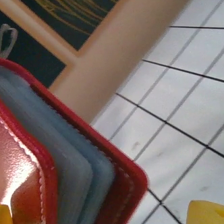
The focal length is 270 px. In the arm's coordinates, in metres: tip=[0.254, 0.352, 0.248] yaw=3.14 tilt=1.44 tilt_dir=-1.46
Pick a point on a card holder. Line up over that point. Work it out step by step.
Card holder: pixel (24, 156)
Spot straight below the gripper: (97, 216)
Gap right in the picture ≈ 0.012 m (measured parallel to the ground, though from here the point appears left of the landing spot)
Gap up in the picture ≈ -0.007 m (measured parallel to the ground, though from here the point appears above the landing spot)
Picture right, in the arm's axes = (cos(yaw), sin(yaw)) = (cos(3.14), sin(3.14)) = (-1.000, 0.002)
Picture up, in the arm's axes = (-sin(yaw), cos(yaw)) = (-0.002, -1.000)
Move = gap right × picture right + gap up × picture up = 0.012 × (-1.000, 0.002) + (-0.007) × (-0.002, -1.000) = (-0.012, 0.007) m
Target = tip + move = (0.254, 0.352) + (-0.012, 0.007) = (0.242, 0.359) m
Distance to move = √((-0.012)² + 0.007²) = 0.014 m
Lined up before moving (within 0.02 m)? 0.014 < 0.02, so yes
